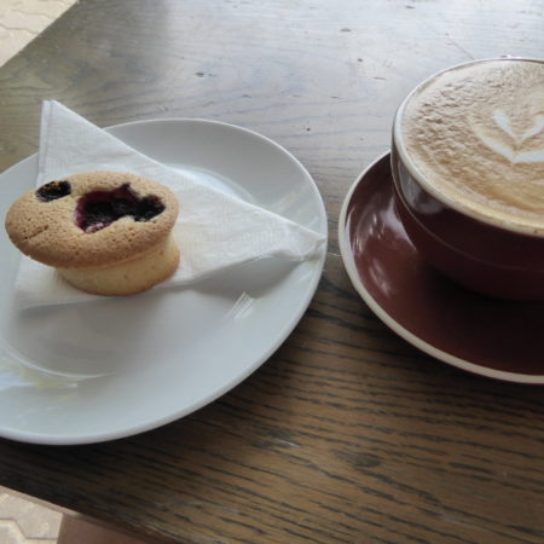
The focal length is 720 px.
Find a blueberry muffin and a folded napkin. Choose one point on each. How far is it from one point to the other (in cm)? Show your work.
Blueberry muffin: at (99, 231), depth ≈ 34.9 cm
Folded napkin: at (194, 231), depth ≈ 36.7 cm
Gap across the image ≈ 4.3 cm
Depth gap = 36.7 − 34.9 = 1.8 cm
Straight-line distance = √(gap across the image² + depth gap²) = √(4.3² + 1.8²) = 4.7 cm
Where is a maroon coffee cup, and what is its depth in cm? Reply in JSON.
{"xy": [514, 243], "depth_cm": 27.9}
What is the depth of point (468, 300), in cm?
32.3
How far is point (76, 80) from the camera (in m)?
0.487
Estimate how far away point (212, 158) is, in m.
0.409
